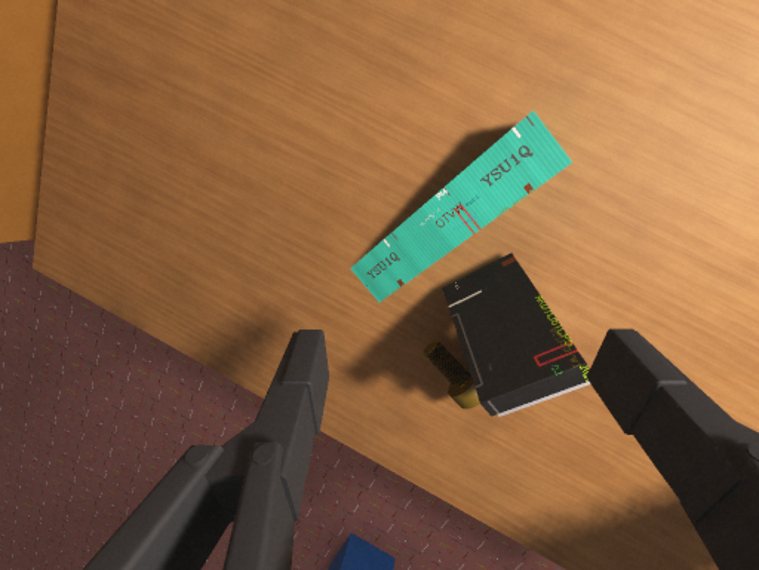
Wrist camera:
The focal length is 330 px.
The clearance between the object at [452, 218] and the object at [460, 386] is 6.1 centimetres.
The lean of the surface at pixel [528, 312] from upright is 27°.
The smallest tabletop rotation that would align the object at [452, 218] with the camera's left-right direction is 41°.
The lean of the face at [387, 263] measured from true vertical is 78°.
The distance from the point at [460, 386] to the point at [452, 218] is 15.5 centimetres.
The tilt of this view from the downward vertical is 19°.
